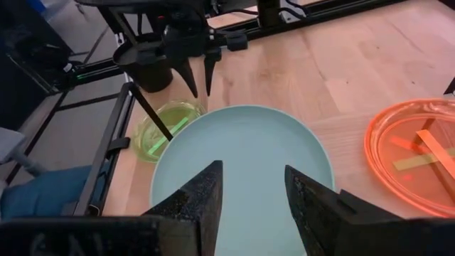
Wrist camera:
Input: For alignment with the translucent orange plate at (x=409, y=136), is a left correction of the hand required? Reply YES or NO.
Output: NO
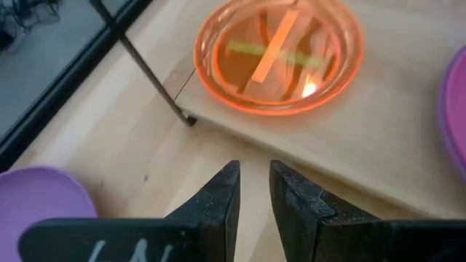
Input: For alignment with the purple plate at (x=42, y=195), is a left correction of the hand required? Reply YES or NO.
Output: YES
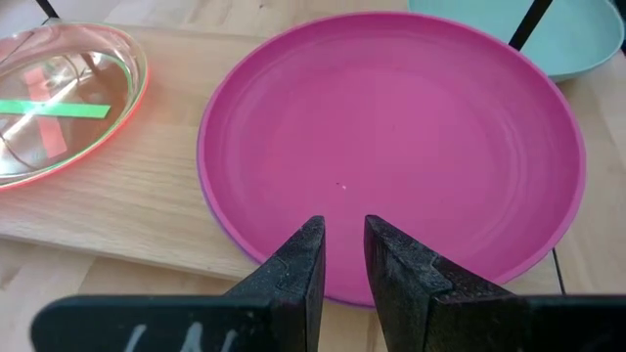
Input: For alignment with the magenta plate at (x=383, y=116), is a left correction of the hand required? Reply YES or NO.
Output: NO
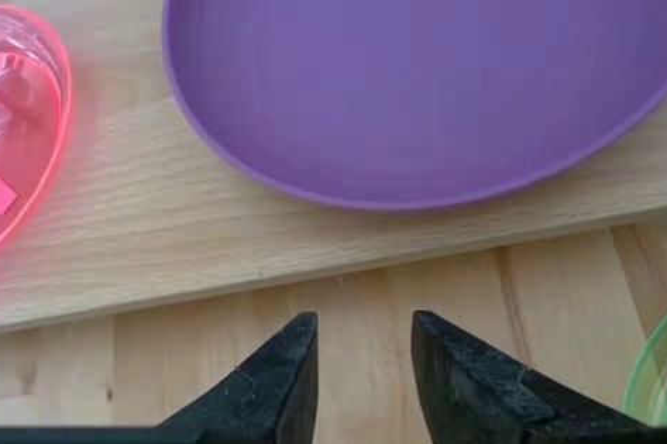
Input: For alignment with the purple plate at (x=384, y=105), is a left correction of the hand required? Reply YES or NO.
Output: NO
